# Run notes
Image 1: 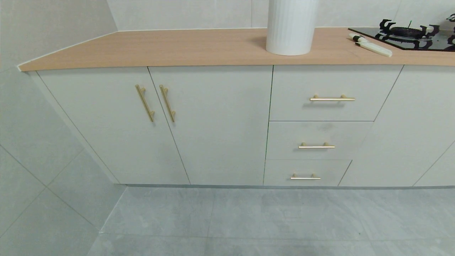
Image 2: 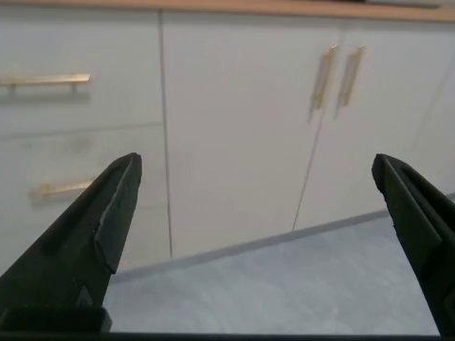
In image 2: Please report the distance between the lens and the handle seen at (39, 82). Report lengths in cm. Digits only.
57.0
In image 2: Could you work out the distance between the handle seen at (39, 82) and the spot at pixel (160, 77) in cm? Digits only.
22.3
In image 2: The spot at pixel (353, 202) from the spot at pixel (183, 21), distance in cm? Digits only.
93.2
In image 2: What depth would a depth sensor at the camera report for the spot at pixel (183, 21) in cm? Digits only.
60.4
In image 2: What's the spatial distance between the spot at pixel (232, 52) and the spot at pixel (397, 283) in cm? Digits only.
94.7
